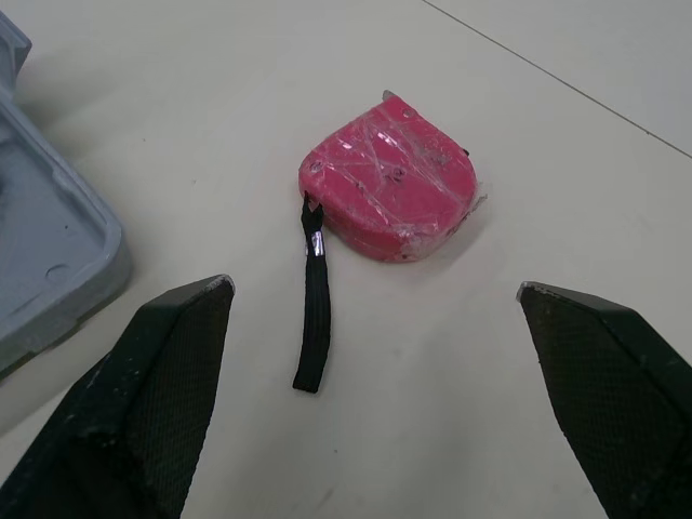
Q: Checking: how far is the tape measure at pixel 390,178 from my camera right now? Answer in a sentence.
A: It's 6.1 inches away.
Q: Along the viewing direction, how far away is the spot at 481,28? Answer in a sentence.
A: I'd say 9.4 inches.
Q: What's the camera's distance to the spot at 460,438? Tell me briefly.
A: Close to 4.9 inches.
